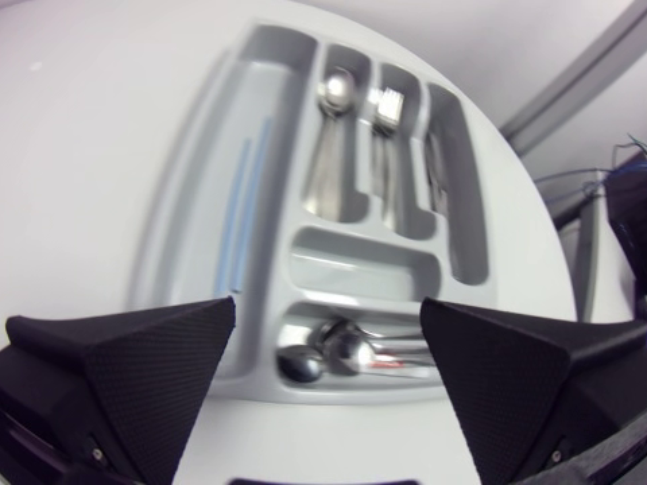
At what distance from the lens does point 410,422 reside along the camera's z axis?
0.223 m

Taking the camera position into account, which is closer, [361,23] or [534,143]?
[534,143]

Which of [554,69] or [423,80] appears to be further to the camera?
[554,69]

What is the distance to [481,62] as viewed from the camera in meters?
0.552

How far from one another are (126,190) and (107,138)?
68 mm

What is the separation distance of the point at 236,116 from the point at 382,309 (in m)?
0.225

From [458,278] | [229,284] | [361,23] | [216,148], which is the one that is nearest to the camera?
[229,284]

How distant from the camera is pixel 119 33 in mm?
275

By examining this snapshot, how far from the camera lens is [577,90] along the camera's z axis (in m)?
0.323

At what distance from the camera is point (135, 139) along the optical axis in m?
0.234

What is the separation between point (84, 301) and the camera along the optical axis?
0.173 m

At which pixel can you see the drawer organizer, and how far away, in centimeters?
(357, 259), 24.8 centimeters

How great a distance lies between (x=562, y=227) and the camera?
0.865 metres

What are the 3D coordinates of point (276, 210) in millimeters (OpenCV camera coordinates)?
(-34, -23, 220)

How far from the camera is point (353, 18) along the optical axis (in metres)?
0.482

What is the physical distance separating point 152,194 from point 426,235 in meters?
0.235

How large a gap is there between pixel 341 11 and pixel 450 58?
0.888ft

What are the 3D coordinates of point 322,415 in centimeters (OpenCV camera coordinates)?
(-0.1, 13.0, 20.4)
